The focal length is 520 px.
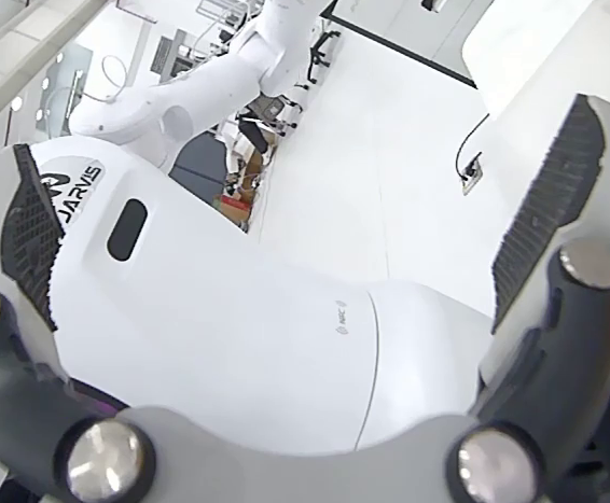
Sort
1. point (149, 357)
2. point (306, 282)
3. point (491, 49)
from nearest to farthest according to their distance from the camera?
1. point (149, 357)
2. point (306, 282)
3. point (491, 49)

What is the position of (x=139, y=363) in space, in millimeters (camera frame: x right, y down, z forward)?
(-129, 83, 427)

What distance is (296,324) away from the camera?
51.1cm

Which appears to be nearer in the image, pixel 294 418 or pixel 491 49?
pixel 294 418

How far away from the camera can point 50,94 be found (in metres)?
6.33

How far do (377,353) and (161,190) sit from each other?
263 mm

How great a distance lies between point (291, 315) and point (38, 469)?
17.61 inches

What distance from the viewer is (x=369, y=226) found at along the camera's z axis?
310.5 cm

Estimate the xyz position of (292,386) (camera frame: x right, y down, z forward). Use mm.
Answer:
(-15, 113, 486)

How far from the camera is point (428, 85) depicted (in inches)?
116.78

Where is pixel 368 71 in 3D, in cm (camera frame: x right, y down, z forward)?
(47.0, -143.2, 405.9)

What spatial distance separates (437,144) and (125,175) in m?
2.36

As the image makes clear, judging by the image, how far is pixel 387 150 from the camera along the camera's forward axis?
322.2cm

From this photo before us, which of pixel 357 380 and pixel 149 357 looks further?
pixel 357 380

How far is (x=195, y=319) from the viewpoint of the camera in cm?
46.6

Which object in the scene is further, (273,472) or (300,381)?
(300,381)

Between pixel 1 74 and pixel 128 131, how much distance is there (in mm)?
6334

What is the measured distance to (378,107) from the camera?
3599mm

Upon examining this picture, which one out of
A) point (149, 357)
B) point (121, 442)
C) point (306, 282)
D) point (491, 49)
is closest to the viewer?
point (121, 442)

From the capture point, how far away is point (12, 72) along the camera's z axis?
18.630ft

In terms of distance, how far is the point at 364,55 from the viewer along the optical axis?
423.6 centimetres

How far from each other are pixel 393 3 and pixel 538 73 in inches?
25.47

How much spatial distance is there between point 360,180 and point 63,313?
3148mm
